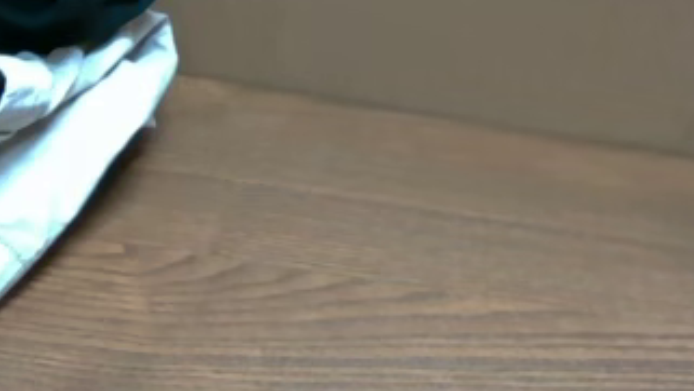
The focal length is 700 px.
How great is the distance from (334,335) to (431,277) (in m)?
0.09

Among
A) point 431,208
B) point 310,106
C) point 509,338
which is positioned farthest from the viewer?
point 310,106

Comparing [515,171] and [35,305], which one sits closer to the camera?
[35,305]

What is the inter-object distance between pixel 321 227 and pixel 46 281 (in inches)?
6.58

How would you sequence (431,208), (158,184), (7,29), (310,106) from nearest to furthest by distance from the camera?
1. (7,29)
2. (158,184)
3. (431,208)
4. (310,106)

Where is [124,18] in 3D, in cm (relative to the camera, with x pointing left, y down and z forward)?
(13.8, -11.0, 42.7)

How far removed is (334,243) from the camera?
43.5 cm

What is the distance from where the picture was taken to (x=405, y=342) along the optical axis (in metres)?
0.37

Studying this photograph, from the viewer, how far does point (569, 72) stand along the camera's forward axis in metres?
0.61

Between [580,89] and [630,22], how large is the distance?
0.07 meters

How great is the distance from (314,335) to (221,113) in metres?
0.26

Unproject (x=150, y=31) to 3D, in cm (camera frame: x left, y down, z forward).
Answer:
(14.1, -11.7, 49.3)

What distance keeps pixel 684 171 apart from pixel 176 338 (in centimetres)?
49.3

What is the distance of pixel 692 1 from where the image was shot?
0.58 meters

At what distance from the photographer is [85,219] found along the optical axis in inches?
15.99

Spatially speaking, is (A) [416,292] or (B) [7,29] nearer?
(B) [7,29]

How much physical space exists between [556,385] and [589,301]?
88mm

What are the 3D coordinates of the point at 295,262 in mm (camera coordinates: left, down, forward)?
(31, 39, 412)

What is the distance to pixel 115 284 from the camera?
364 millimetres

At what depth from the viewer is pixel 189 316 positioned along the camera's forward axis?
1.164ft

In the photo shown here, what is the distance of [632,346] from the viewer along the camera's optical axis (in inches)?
16.01

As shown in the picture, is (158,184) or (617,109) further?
(617,109)

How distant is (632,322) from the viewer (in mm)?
425
